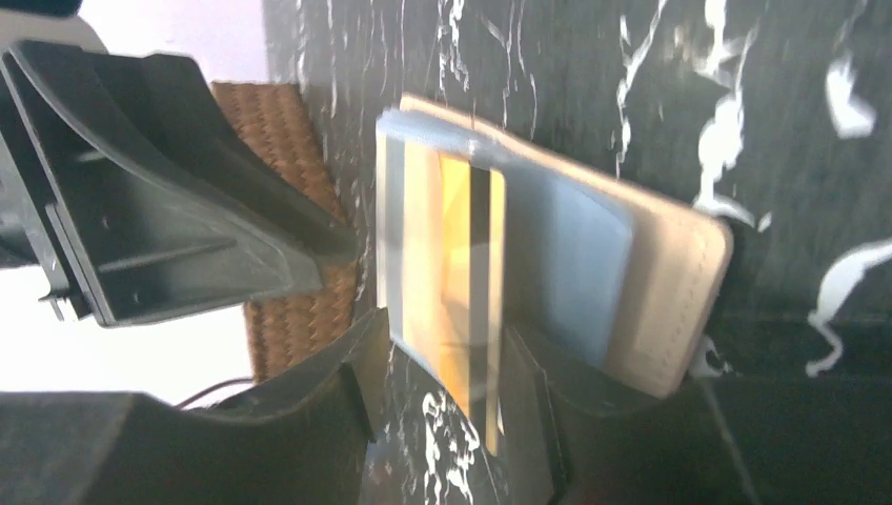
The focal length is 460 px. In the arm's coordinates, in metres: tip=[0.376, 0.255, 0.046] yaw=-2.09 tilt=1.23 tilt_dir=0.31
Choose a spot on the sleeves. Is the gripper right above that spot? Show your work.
Sleeves: at (457, 263)
Going straight down, the gripper lands at: (445, 307)
Offset right in the image ≈ 0.009 m
Offset up in the image ≈ 0.017 m
Image right, in the arm's axes = (cos(yaw), sin(yaw)) = (cos(-2.09), sin(-2.09)) = (-0.496, -0.868)
Image up, in the arm's axes = (-sin(yaw), cos(yaw)) = (0.868, -0.496)
Move = offset right × image right + offset up × image up = 0.009 × (-0.496, -0.868) + 0.017 × (0.868, -0.496) = (0.010, -0.016) m
Goal = tip + move = (0.376, 0.255) + (0.010, -0.016) = (0.386, 0.239) m
Distance to move = √(0.010² + (-0.016)²) = 0.019 m
Lined up (within 0.02 m)? 0.019 < 0.02, so yes
